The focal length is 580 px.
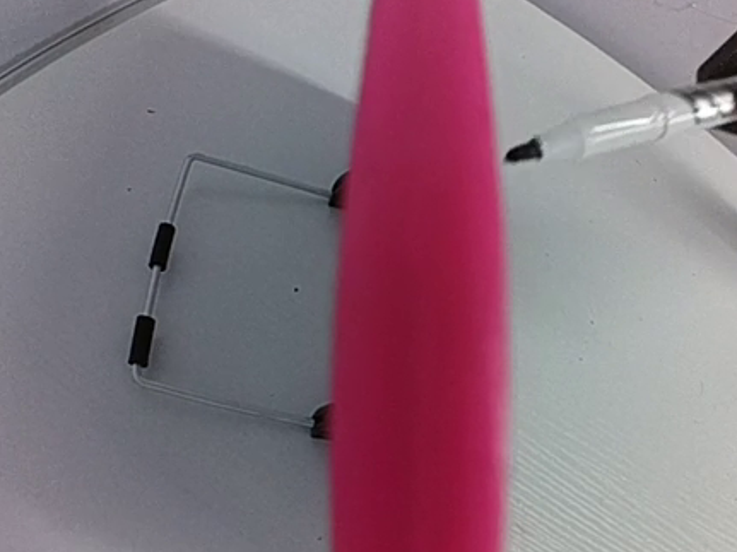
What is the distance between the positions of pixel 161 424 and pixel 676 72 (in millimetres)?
674

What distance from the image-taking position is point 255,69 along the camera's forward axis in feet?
1.438

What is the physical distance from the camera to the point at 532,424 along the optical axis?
13.36 inches

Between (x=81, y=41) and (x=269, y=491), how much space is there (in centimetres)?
37.5

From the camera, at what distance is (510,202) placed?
1.428 feet

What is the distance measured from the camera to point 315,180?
1.293 feet

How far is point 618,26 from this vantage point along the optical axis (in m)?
0.624

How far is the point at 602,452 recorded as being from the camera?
1.123ft

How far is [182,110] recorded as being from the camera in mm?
396

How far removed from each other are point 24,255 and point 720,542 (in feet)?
1.615

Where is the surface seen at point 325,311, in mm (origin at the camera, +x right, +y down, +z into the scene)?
(-25, 21, 343)

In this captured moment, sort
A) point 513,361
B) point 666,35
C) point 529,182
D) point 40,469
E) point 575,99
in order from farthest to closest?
point 666,35
point 575,99
point 529,182
point 513,361
point 40,469

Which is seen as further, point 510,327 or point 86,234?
point 510,327

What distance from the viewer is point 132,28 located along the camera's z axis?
0.429 metres

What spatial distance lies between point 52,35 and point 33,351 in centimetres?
28.9

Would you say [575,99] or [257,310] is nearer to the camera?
[257,310]

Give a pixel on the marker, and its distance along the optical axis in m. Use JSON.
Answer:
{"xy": [619, 130], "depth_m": 0.102}

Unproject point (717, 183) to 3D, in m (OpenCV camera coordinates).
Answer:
(0.382, -0.104, 0.557)

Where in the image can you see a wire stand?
[141, 342]
